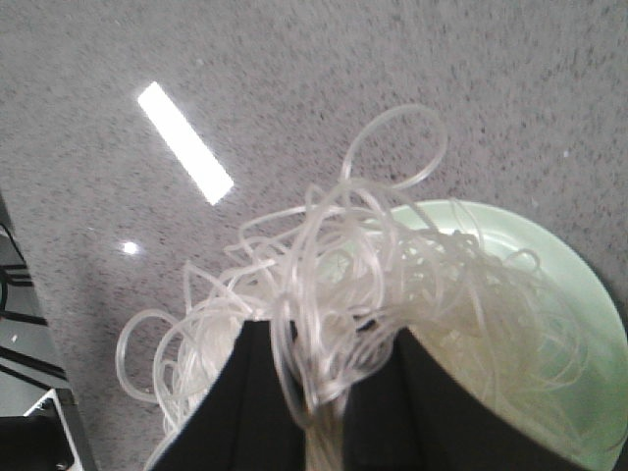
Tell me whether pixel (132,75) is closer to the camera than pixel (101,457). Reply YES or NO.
NO
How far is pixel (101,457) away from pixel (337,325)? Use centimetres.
~32.9cm
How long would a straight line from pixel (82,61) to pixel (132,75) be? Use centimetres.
~8.2cm
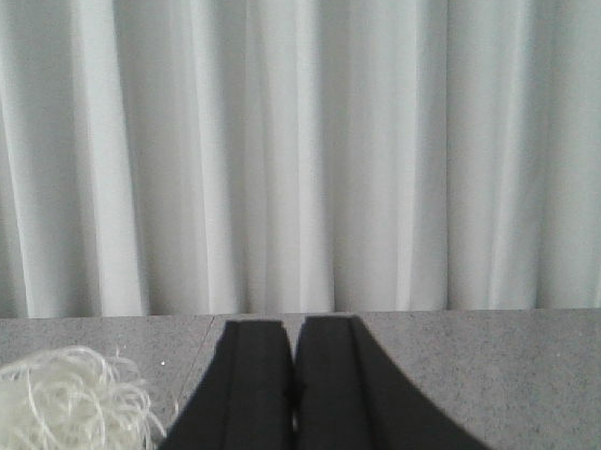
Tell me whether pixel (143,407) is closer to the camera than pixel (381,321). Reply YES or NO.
YES
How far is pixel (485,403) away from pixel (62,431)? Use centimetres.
~38.7cm
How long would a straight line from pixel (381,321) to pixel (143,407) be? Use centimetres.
~39.9cm
